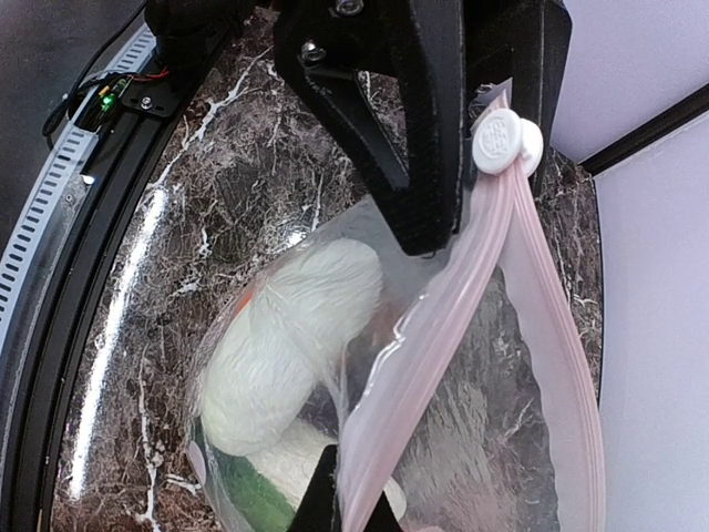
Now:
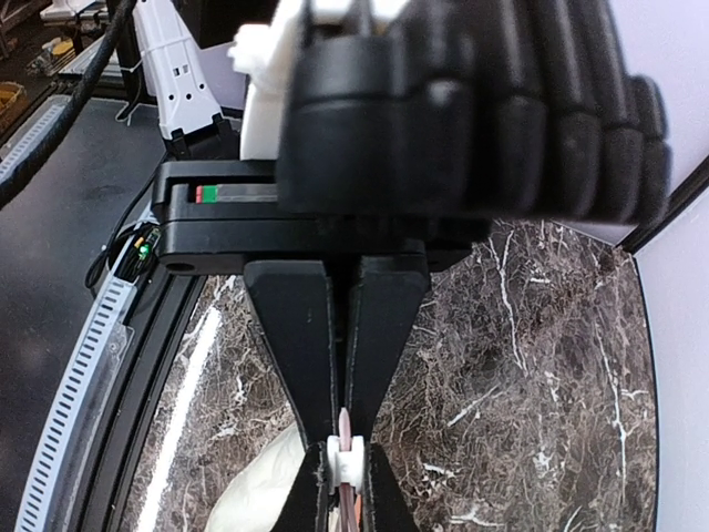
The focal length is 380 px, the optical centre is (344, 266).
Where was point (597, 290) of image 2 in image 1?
[558, 198]
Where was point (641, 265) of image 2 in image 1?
[599, 187]
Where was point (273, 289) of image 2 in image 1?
moved
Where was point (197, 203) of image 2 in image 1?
moved
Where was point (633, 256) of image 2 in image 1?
[592, 177]
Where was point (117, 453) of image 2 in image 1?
[69, 316]
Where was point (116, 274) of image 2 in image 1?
[77, 123]
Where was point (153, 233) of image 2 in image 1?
[119, 83]
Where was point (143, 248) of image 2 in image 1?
[107, 99]
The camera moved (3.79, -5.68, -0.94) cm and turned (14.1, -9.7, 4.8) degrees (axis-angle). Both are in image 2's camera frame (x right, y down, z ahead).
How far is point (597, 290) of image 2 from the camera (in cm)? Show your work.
Match in image 1: (558, 198)
Lens distortion: too large to triangulate
Depth ~ 53.6 cm
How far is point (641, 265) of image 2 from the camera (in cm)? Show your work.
Match in image 1: (599, 187)
Lens distortion: too large to triangulate
Depth ~ 59.5 cm
